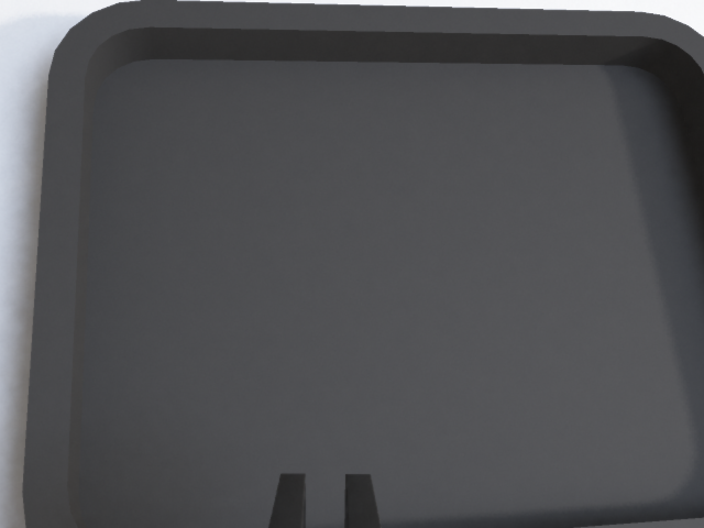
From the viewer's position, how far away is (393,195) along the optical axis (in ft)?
0.558

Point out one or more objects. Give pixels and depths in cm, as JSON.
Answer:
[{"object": "tray", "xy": [407, 273], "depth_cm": 16.4}]

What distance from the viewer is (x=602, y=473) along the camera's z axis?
15.5 centimetres

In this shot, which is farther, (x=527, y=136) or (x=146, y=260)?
(x=527, y=136)

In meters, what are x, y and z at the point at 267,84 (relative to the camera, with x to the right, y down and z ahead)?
(-0.019, -0.040, 0.176)

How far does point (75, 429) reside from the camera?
0.137 metres

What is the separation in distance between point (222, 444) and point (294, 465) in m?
0.014

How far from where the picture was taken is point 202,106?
0.171 meters

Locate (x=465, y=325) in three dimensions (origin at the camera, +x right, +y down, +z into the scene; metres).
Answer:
(0.023, 0.012, 0.162)

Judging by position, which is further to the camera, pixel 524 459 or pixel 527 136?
pixel 527 136

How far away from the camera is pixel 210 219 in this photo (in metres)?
0.162

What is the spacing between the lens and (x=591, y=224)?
0.572 ft

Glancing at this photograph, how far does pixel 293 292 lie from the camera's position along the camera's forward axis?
6.25 inches

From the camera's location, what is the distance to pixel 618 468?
15.5 centimetres

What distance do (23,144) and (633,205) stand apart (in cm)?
13.2

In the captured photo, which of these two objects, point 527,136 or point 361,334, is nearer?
point 361,334

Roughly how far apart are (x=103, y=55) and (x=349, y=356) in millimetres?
80

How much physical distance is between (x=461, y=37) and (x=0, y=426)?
123 millimetres
